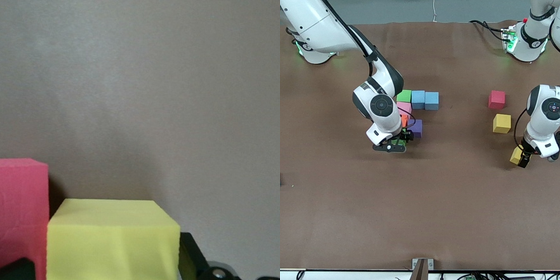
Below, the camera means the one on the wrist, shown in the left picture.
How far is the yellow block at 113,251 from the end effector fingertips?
~0.052 m
